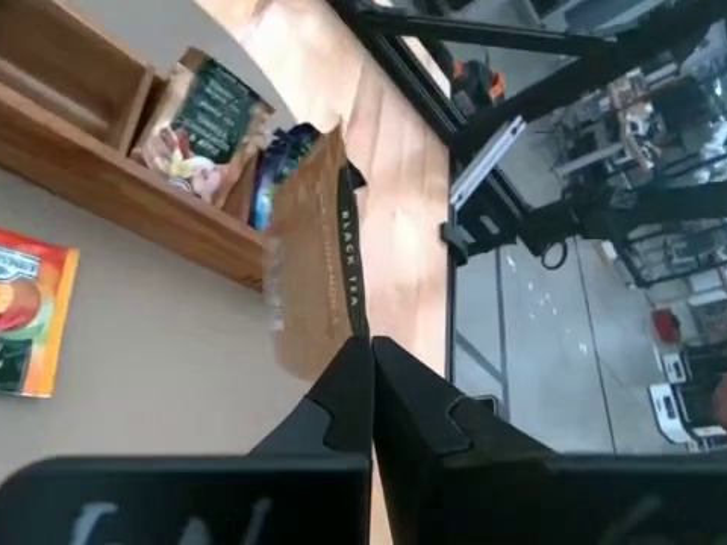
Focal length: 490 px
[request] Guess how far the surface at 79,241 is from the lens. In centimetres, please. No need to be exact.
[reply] About 25 cm
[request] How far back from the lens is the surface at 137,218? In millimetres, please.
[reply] About 266 mm
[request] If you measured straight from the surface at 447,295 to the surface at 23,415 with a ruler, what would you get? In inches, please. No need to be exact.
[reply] About 18 in
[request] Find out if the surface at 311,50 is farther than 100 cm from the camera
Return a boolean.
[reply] False
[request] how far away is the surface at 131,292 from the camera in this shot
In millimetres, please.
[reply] About 264 mm
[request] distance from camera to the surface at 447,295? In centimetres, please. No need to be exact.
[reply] About 57 cm
